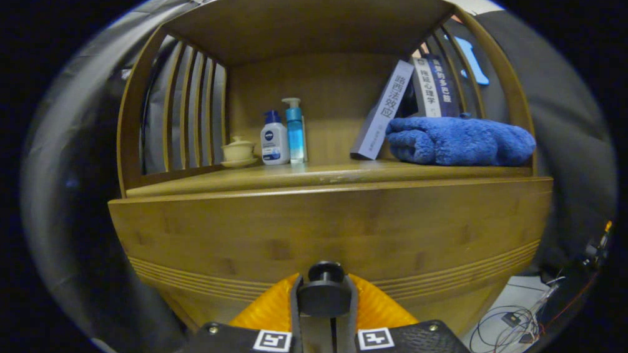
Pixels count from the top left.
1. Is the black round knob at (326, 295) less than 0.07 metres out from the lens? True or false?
false
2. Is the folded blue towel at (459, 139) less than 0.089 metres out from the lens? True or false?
false
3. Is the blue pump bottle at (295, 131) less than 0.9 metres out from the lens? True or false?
true
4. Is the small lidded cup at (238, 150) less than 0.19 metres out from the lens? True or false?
false
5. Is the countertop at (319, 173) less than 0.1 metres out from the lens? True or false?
false
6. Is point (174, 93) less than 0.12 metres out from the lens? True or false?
false
